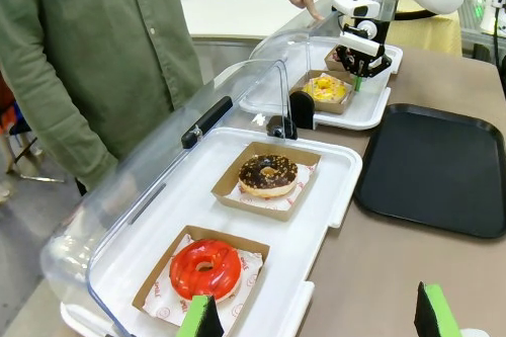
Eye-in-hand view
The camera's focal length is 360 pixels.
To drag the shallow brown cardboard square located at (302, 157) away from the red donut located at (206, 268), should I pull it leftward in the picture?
No.

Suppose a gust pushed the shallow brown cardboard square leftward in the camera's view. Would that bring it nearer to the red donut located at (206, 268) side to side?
Yes.

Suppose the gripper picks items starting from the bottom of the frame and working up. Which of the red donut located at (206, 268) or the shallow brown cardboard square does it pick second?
The shallow brown cardboard square.

